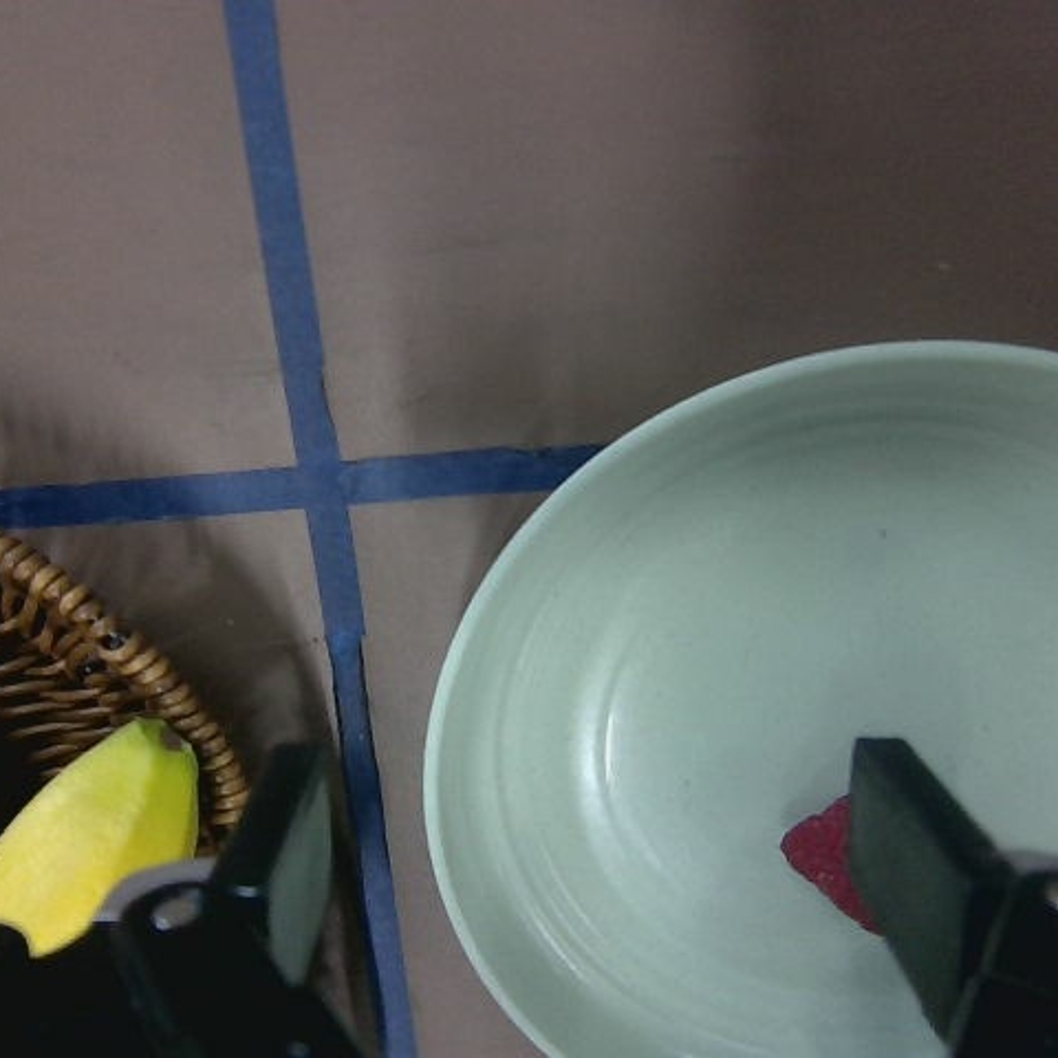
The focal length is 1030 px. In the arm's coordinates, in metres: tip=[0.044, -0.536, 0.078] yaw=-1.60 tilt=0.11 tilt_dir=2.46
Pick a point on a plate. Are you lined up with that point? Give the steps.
Plate: at (926, 541)
Where the gripper would land: (596, 611)
Gap right in the picture ≈ 0.070 m
Gap up in the picture ≈ 0.016 m
Picture right, in the arm's axes = (cos(yaw), sin(yaw)) = (cos(-1.60), sin(-1.60)) = (-0.029, -1.000)
Picture up, in the arm's axes = (-sin(yaw), cos(yaw)) = (1.000, -0.029)
Move = gap right · picture right + gap up · picture up = 0.070 · (-0.029, -1.000) + 0.016 · (1.000, -0.029) = (0.014, -0.070) m
New position = tip + move = (0.044, -0.536) + (0.014, -0.070) = (0.058, -0.606) m
Distance to move = √(0.014² + (-0.070)²) = 0.071 m
Lined up (within 0.02 m)? 0.071 ≥ 0.02, so no
